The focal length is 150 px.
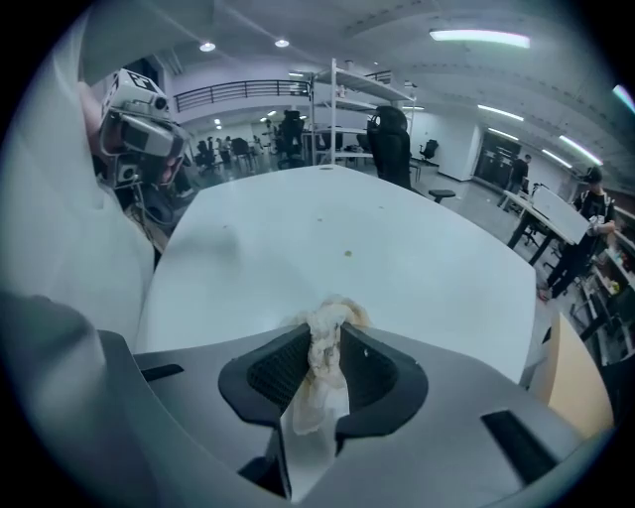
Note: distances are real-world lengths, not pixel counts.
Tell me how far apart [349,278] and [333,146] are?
7.559ft

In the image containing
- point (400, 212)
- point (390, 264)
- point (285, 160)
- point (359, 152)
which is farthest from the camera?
point (285, 160)

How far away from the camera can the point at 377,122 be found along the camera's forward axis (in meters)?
0.735

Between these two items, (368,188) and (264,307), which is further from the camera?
(368,188)

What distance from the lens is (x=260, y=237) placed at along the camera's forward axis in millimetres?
218

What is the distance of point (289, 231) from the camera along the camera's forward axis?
0.228 m

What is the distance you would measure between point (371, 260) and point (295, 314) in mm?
108

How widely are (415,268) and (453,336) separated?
8.9cm

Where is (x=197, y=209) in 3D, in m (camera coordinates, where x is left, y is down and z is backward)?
(0.338, -0.115, -0.323)

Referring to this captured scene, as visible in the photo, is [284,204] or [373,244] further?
[284,204]

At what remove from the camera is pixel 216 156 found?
390.3cm

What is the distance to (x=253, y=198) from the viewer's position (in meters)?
0.344

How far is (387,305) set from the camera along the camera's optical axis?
134 millimetres

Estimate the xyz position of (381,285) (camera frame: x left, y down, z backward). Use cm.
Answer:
(-6.0, 3.4, -15.1)

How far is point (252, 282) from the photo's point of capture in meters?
0.156

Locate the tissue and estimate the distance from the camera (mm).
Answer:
(325,326), 101 mm

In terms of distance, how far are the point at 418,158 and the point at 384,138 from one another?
20.510 ft

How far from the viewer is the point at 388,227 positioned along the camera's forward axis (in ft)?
0.772
